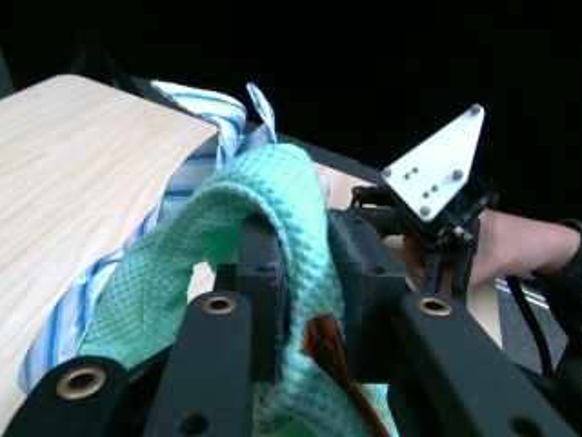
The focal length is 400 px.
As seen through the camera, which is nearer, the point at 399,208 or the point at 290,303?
the point at 290,303

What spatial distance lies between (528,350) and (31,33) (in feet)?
6.057

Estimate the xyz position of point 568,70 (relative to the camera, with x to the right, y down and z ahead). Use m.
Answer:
(0.548, -0.294, 0.811)

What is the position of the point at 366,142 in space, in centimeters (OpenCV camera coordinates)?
(20.6, -20.8, 110.4)

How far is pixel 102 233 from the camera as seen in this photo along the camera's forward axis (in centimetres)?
34.3

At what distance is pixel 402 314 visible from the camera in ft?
0.232

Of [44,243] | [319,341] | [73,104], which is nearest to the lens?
[319,341]

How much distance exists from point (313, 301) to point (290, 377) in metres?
0.016

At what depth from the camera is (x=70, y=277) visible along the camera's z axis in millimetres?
302

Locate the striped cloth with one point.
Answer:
[195,159]

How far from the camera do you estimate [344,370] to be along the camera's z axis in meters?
0.083

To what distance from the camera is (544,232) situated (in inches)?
13.93

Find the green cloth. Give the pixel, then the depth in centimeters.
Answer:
(246, 193), 9.4 centimeters

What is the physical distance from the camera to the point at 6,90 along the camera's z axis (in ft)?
5.397

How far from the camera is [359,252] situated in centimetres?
8.5

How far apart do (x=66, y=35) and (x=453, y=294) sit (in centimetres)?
149.4

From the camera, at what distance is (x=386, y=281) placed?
0.250 feet

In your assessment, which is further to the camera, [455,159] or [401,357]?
[455,159]

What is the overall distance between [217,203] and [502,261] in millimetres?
310
